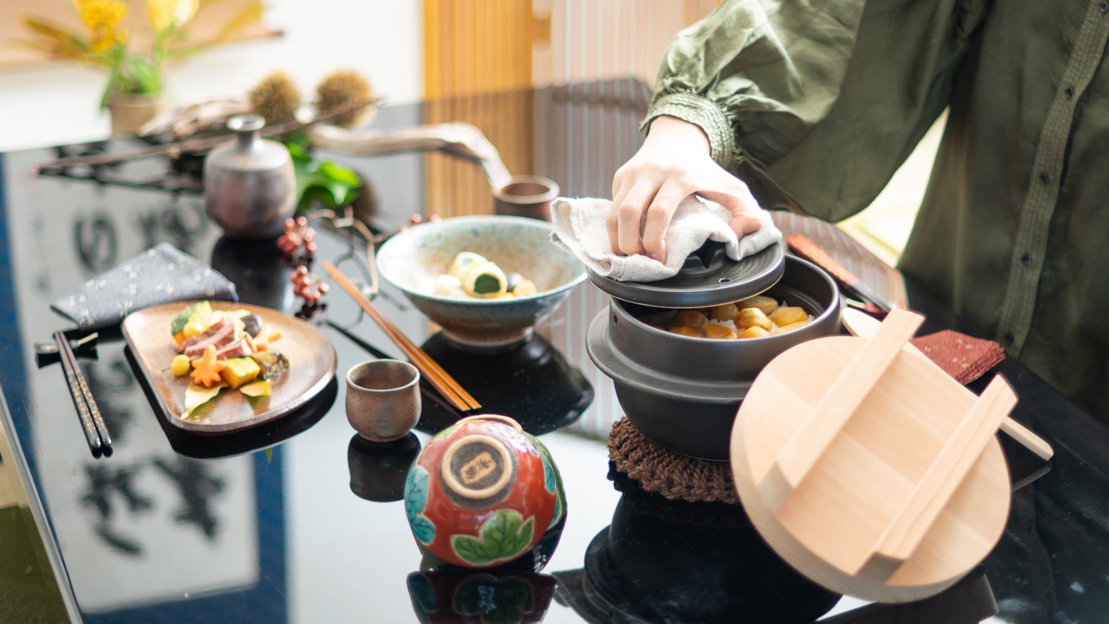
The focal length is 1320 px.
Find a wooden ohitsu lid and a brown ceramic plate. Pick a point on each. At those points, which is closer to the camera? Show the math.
Wooden ohitsu lid: pixel (873, 465), depth ≈ 85.8 cm
Brown ceramic plate: pixel (228, 401), depth ≈ 112.4 cm
Comparison: 85.8 < 112.4
Answer: wooden ohitsu lid
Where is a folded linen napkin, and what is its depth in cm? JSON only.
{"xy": [680, 238], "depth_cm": 99.9}
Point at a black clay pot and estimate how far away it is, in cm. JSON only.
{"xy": [701, 366], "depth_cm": 94.6}
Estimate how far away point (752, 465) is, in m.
0.850
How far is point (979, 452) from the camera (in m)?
0.858
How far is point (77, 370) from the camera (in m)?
1.185
